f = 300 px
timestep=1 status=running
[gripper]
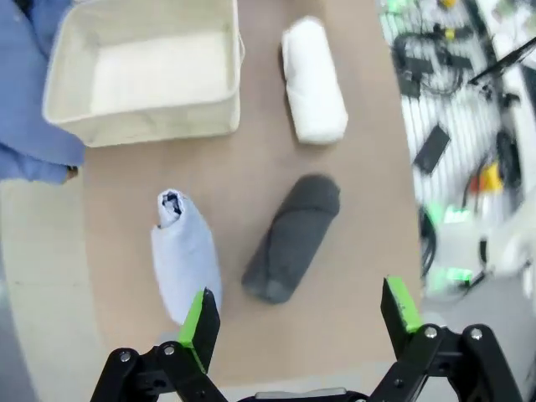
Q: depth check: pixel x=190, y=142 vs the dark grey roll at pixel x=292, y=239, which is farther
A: Pixel x=190, y=142
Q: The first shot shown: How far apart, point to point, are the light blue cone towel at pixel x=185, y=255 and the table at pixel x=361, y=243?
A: Approximately 31.2 centimetres
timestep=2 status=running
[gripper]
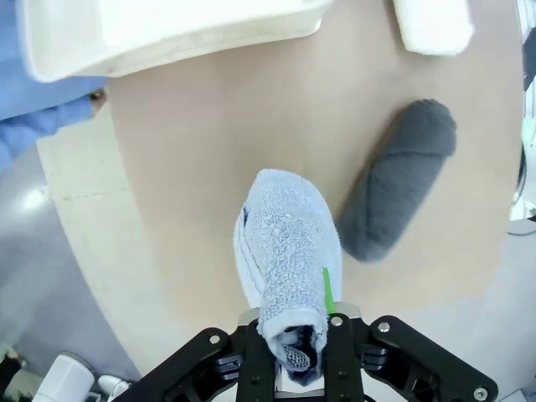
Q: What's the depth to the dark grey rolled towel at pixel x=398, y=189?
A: Approximately 31.6 centimetres
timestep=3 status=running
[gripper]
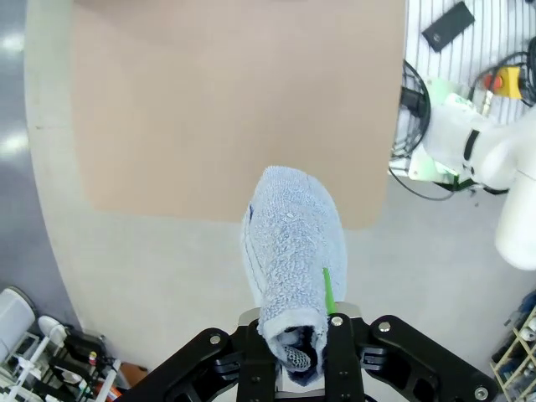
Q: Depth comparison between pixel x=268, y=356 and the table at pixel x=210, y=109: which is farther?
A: The table at pixel x=210, y=109
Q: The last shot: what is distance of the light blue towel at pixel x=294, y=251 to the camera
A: Approximately 13.4 centimetres
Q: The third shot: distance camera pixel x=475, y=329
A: Approximately 191.8 centimetres
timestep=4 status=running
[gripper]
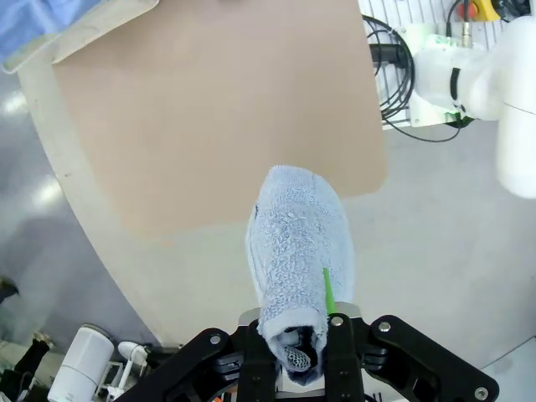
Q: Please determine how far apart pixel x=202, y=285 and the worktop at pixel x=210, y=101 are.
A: Approximately 162.5 centimetres
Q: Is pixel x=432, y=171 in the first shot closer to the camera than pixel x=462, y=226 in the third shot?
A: Yes
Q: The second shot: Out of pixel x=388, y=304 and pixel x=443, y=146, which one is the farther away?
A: Pixel x=388, y=304
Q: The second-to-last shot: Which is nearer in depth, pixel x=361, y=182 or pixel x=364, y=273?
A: Pixel x=361, y=182
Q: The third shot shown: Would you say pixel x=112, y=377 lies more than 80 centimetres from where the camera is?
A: Yes
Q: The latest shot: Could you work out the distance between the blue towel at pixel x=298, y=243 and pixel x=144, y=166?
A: Approximately 52.0 centimetres
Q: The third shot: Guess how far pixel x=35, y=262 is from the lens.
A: Approximately 180.6 centimetres
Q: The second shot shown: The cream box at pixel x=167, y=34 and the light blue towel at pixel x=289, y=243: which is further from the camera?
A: The cream box
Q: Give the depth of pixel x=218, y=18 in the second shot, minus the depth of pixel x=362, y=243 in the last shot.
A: -153.3 centimetres
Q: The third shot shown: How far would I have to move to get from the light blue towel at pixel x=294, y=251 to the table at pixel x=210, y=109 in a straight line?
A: Approximately 40.8 centimetres
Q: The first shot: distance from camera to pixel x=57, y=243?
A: Approximately 125.4 centimetres
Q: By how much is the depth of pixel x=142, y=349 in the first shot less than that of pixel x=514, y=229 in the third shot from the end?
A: 10.0 centimetres
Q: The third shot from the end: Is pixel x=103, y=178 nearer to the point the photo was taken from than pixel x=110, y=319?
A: Yes
